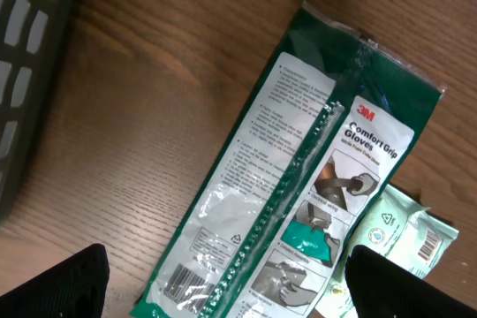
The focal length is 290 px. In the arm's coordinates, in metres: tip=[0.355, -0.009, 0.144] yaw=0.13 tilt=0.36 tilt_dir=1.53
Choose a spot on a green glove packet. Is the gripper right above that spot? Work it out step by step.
Green glove packet: pixel (295, 177)
Spot straight below the gripper: (212, 182)
Gap right in the image ≈ 0.067 m
Gap up in the image ≈ 0.006 m
Image right, in the arm's axes = (cos(yaw), sin(yaw)) = (cos(0.13), sin(0.13)) = (0.992, 0.130)
Image up, in the arm's axes = (-sin(yaw), cos(yaw)) = (-0.130, 0.992)
Move = gap right × image right + gap up × image up = 0.067 × (0.992, 0.130) + 0.006 × (-0.130, 0.992) = (0.066, 0.015) m
Goal = tip + move = (0.355, -0.009) + (0.066, 0.015) = (0.421, 0.006) m
Distance to move = √(0.066² + 0.015²) = 0.068 m
Lined up (within 0.02 m)? 0.068 ≥ 0.02, so no
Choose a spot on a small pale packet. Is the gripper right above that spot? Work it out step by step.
Small pale packet: pixel (396, 234)
Spot straight below the gripper: (212, 182)
Gap right in the image ≈ 0.153 m
Gap up in the image ≈ -0.040 m
Image right, in the arm's axes = (cos(yaw), sin(yaw)) = (cos(0.13), sin(0.13)) = (0.992, 0.130)
Image up, in the arm's axes = (-sin(yaw), cos(yaw)) = (-0.130, 0.992)
Move = gap right × image right + gap up × image up = 0.153 × (0.992, 0.130) + (-0.040) × (-0.130, 0.992) = (0.157, -0.020) m
Goal = tip + move = (0.355, -0.009) + (0.157, -0.020) = (0.512, -0.029) m
Distance to move = √(0.157² + (-0.020)²) = 0.158 m
Lined up (within 0.02 m)? 0.158 ≥ 0.02, so no
